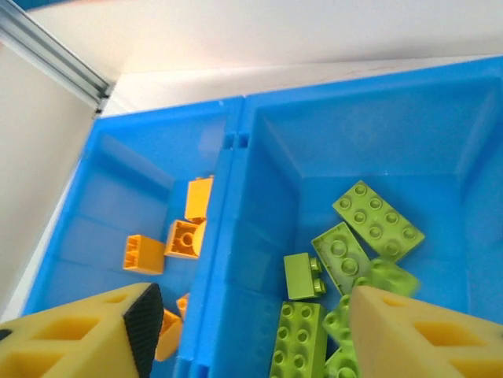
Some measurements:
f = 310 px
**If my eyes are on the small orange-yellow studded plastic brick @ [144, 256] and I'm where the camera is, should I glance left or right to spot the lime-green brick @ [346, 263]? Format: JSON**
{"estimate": "right"}

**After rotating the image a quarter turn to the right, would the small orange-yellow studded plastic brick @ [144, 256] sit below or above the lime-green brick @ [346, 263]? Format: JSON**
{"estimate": "above"}

